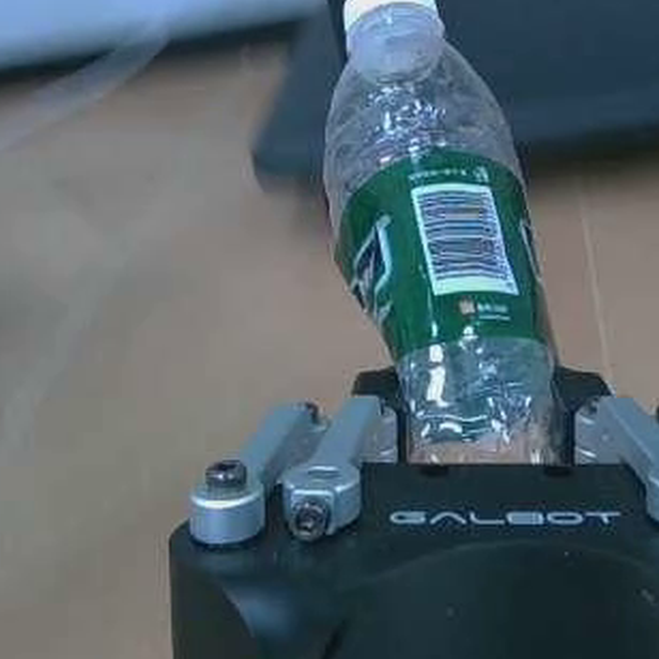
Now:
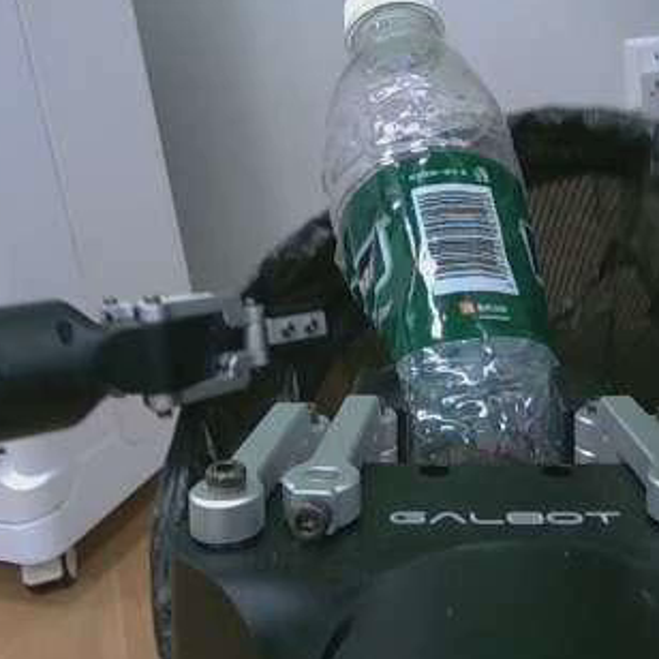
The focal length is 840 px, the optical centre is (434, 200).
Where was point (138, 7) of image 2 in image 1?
out of view
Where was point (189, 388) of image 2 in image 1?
out of view
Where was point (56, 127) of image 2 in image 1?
out of view
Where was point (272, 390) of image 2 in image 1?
out of view
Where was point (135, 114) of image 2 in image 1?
out of view
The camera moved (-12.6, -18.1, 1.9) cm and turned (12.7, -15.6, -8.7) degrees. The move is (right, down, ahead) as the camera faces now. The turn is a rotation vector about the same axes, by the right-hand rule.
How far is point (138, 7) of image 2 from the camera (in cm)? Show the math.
Same point in image 1: out of view, so can't triangulate
Depth by eye: about 119.1 cm
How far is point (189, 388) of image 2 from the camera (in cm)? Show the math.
Same point in image 1: out of view, so can't triangulate
Depth by eye: about 32.9 cm
